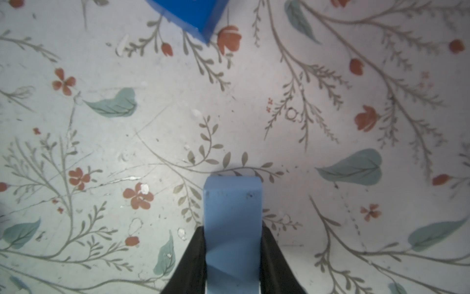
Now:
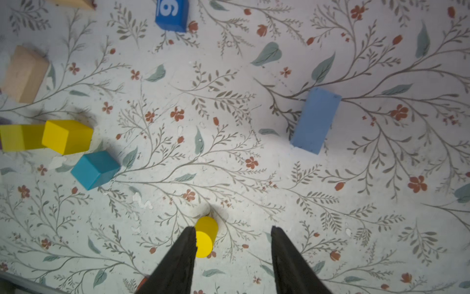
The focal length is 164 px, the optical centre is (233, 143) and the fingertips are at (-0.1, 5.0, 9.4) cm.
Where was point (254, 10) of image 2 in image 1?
[372, 71]
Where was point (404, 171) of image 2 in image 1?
out of view
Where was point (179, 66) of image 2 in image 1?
[171, 111]
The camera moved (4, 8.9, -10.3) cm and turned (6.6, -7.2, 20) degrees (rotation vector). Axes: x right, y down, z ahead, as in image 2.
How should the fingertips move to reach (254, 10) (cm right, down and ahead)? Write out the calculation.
Same point in image 1: (372, 71)
Lens distortion: small
Without the rotation = (372, 71) rotated by (-6.6, 7.2, -20) degrees = (368, 38)
Parallax in x = 368 - 254 = 114 px
Pixels from centre = 368 - 233 = 135 px
Depth = (focal length · move right - pixels from centre · move ahead) / parallax = (164 · 4 - 135 · (-10.3)) / 114 = (656 - (-1390.5)) / 114 = 2046.5 / 114 = 18.0 cm
Right of the camera ≈ 2.3 cm
Down from the camera ≈ -13.7 cm
Offset = (right, down, depth) - fingertips = (2.3, -13.7, 18.0) - (-0.1, 5.0, 9.4) = (2.4, -18.7, 8.6) cm
Between the fingers? no
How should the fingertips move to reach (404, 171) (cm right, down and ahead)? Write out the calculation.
Same point in image 1: out of view, so can't triangulate
Depth ≈ 17.8 cm
Right of the camera = (x - centre x) · depth / focal length = (404 - 233) · 17.8 / 164 = 18.6 cm
Down from the camera = (y - centre y) · depth / focal length = (171 - 143) · 17.8 / 164 = 3.0 cm
Offset = (right, down, depth) - fingertips = (18.6, 3.0, 17.8) - (-0.1, 5.0, 9.4) = (18.7, -2.0, 8.4) cm
Between the fingers? no
